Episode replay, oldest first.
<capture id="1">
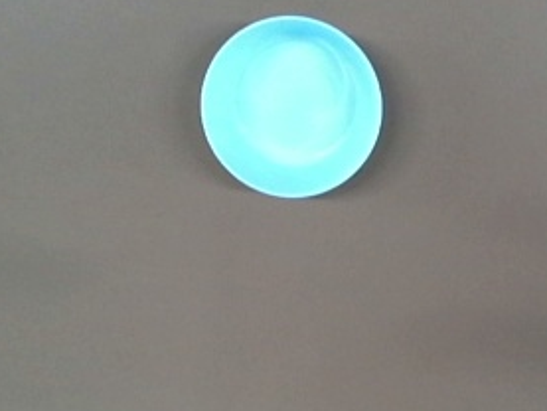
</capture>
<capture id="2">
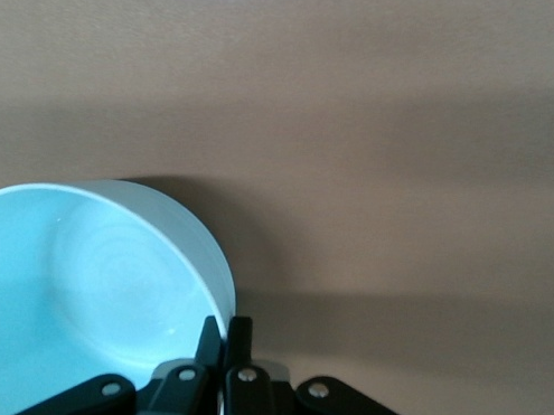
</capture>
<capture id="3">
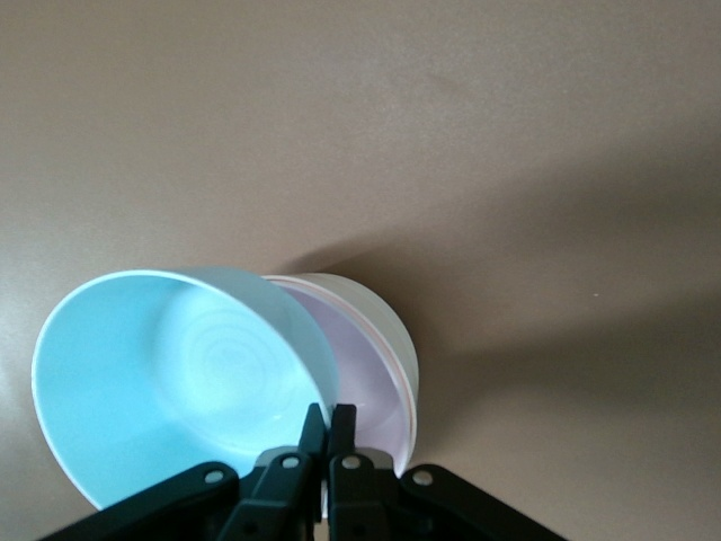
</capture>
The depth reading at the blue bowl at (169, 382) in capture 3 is 193 mm.
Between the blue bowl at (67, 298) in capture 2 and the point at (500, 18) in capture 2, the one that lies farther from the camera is the blue bowl at (67, 298) in capture 2.
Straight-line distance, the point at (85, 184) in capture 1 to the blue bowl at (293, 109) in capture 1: 164 mm.
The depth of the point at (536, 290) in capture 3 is 192 mm.
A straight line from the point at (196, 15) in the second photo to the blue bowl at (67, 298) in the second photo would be 135 mm long.
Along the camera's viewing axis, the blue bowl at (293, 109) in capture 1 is 550 mm out.
